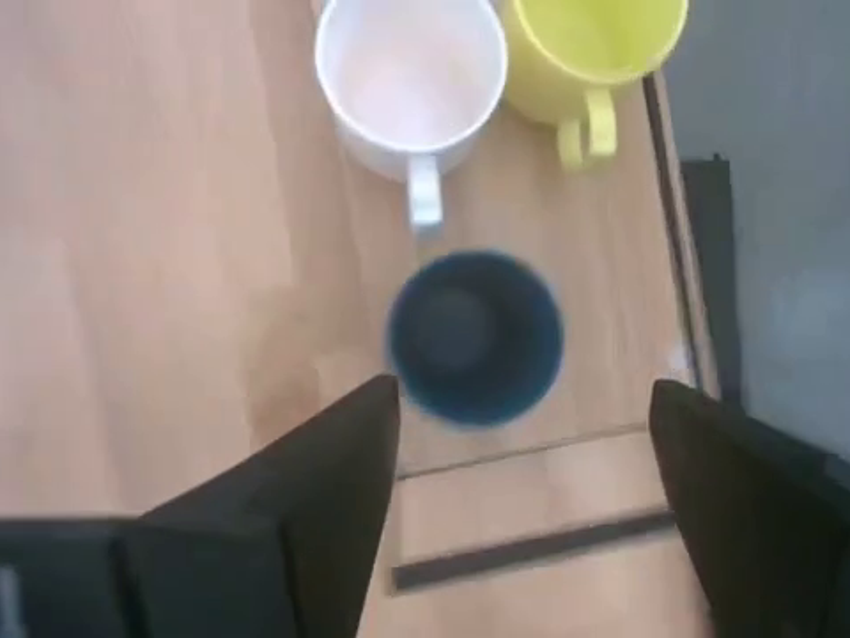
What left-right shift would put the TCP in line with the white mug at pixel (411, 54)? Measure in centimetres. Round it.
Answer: Left 4 cm.
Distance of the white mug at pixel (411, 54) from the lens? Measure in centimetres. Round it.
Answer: About 26 cm.
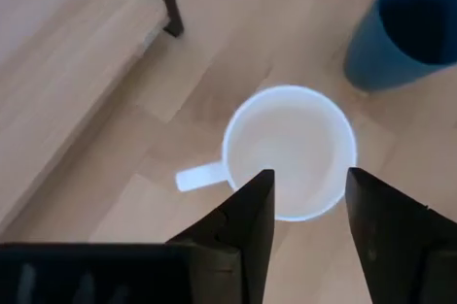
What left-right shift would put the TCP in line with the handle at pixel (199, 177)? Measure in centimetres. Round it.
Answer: Left 6 cm.
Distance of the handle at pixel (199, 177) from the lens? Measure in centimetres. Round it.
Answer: About 20 cm.
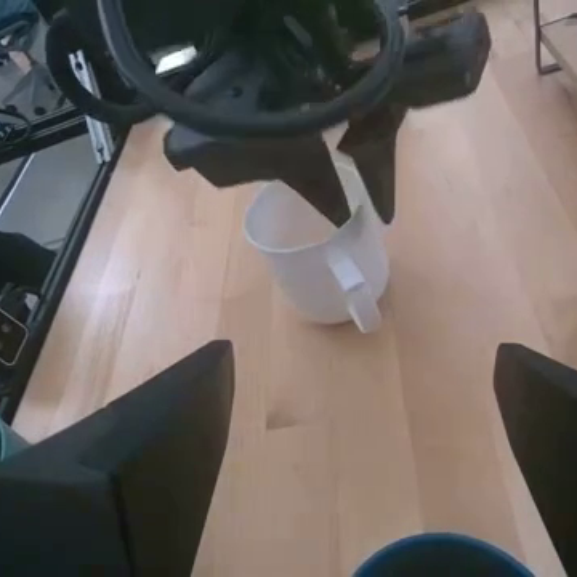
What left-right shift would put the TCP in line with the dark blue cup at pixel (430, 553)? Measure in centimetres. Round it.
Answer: Right 3 cm.
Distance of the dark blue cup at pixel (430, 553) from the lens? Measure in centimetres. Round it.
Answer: About 18 cm.
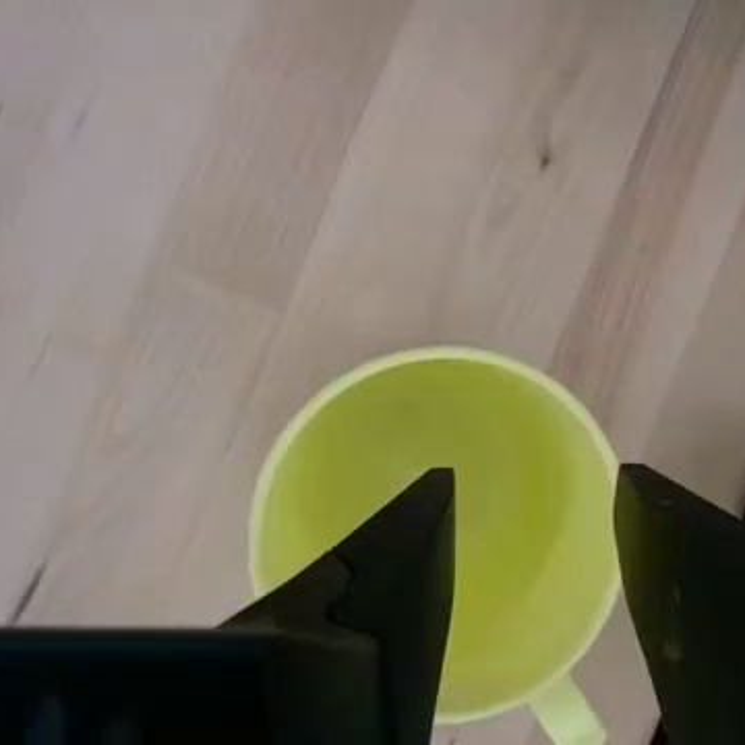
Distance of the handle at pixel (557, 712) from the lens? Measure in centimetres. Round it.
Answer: About 17 cm.
